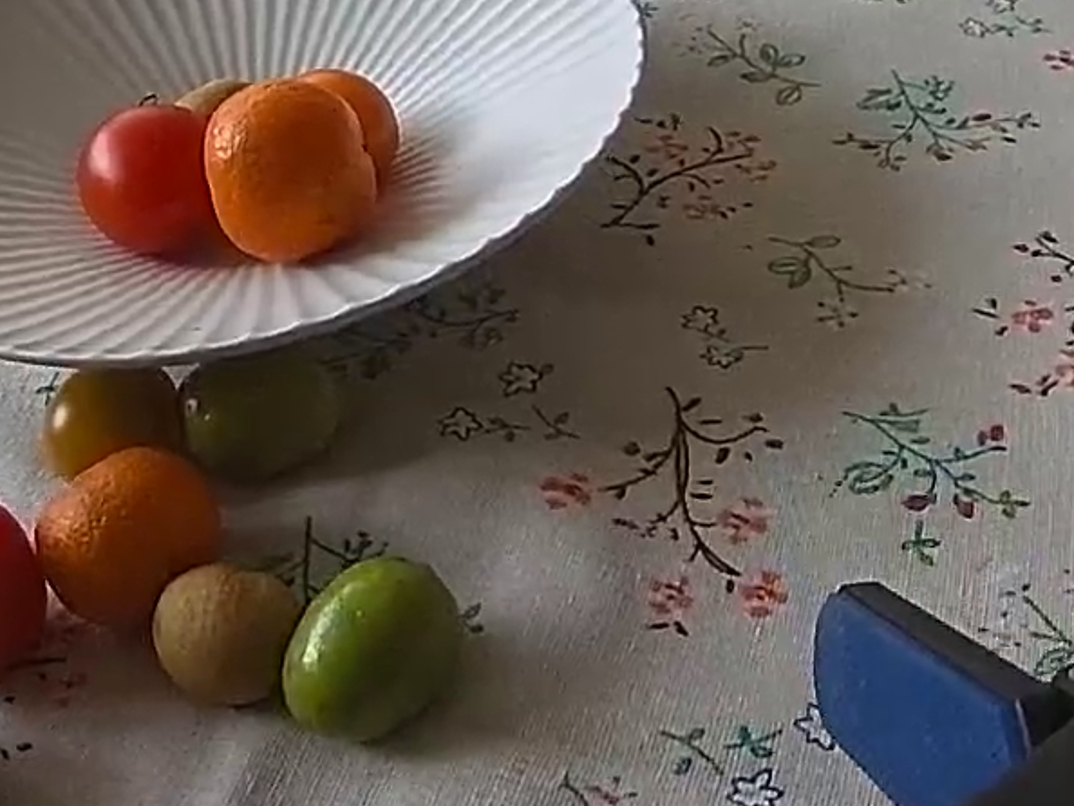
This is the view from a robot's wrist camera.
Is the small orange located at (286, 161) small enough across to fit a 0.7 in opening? No
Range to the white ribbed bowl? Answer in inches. 14.1 in
